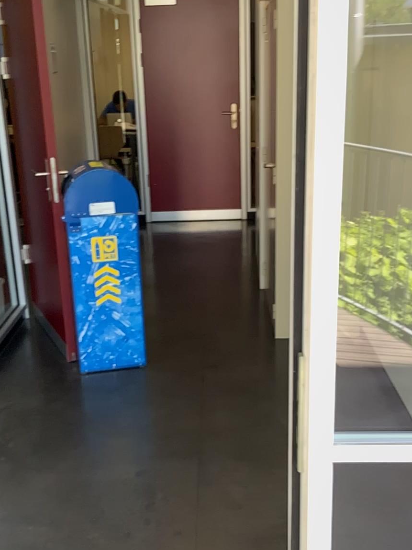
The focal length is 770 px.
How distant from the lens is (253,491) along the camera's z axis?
2924 mm

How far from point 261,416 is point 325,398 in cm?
228

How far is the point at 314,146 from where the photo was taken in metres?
1.17

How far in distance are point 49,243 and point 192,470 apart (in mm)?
1758

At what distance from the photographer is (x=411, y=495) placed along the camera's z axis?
279 cm

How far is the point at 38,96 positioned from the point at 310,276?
9.70 ft

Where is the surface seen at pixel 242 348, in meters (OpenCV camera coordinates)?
(0.21, 0.41, 4.34)

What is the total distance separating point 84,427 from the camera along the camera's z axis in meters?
3.49

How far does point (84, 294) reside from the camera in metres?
4.04

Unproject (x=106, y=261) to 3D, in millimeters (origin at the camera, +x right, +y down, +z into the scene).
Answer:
(-512, -67, 3954)

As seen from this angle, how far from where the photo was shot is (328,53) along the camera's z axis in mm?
1118

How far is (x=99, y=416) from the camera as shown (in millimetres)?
3593

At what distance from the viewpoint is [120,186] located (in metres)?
3.95

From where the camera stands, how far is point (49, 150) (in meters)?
3.96

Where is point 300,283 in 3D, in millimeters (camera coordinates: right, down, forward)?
(149, 14, 1216)

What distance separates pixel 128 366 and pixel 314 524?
2.83 m

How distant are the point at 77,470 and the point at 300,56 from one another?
7.68 feet

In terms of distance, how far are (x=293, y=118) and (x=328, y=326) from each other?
0.33 m
